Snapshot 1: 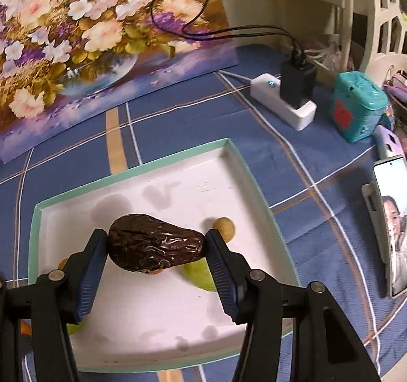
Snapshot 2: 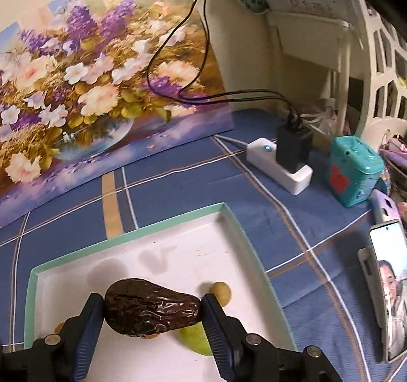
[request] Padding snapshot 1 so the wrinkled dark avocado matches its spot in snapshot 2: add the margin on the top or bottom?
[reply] top
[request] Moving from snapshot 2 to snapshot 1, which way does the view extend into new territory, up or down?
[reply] down
